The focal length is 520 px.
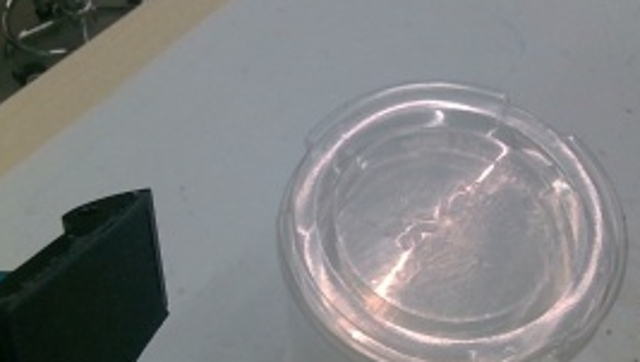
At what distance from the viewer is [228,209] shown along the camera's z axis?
29.3cm

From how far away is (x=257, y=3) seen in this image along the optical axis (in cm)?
39.2

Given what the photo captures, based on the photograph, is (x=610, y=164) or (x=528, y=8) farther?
(x=528, y=8)

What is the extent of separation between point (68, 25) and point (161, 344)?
1202 mm

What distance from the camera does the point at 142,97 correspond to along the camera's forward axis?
344mm

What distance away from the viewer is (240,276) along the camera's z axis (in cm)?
27.0

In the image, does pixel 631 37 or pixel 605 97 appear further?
pixel 631 37

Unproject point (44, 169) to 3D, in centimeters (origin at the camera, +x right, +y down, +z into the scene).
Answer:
(-16.0, -0.7, 31.6)

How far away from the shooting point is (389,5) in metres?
0.383

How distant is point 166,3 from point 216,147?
0.173 meters

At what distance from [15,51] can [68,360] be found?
4.279 feet

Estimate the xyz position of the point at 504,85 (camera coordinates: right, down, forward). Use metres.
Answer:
(0.121, -0.063, 0.335)

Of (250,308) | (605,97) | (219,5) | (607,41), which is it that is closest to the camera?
(250,308)

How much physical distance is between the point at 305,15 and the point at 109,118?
15.2cm

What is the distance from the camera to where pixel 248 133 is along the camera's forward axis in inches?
12.71

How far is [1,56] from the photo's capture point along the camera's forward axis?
1.347 meters

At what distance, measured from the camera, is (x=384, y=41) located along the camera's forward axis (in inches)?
14.26

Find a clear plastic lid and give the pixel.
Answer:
[451, 228]
